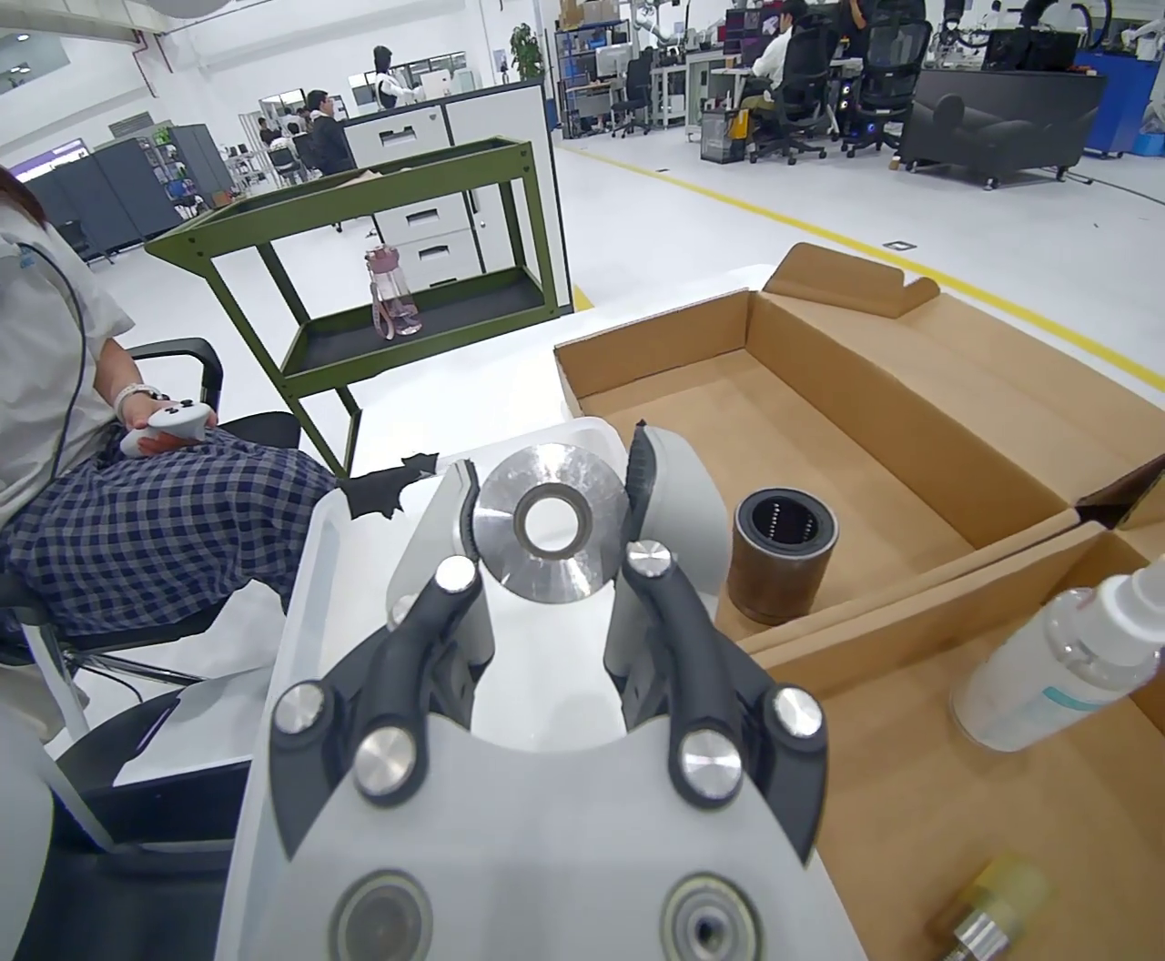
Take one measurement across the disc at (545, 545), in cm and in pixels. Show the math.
True span ≈ 4.2 cm
Edges: (538, 603), (559, 443)
Span in pixels = sqrt((559 - 538)^2 + (603 - 443)^2) = 161 px
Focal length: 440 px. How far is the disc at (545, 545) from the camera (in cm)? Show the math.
Depth = focal length * true span / span in pixels = 440 * 4.2 / 161 = 11.5 cm
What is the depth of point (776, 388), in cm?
40.6
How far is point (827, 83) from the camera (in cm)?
302.2
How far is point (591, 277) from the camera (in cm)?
231.5
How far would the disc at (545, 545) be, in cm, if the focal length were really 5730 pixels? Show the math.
Depth = focal length * true span / span in pixels = 5730 * 4.2 / 161 = 149.5 cm
